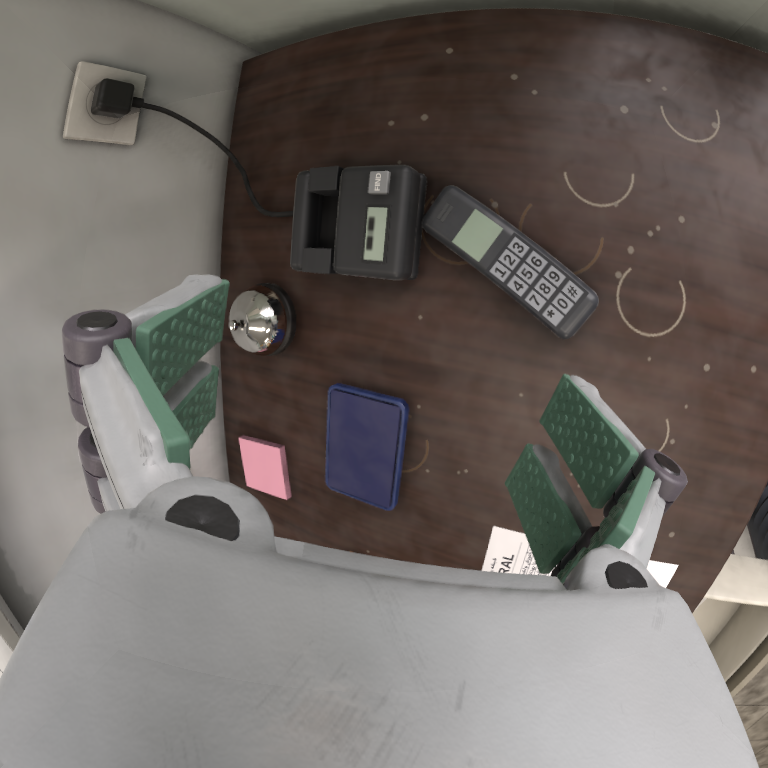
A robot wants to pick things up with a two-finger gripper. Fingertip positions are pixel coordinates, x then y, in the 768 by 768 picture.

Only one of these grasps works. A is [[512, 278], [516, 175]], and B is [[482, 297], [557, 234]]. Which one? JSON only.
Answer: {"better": "B", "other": "finger_hits_object"}

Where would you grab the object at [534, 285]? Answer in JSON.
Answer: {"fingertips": [[486, 290], [535, 226]]}

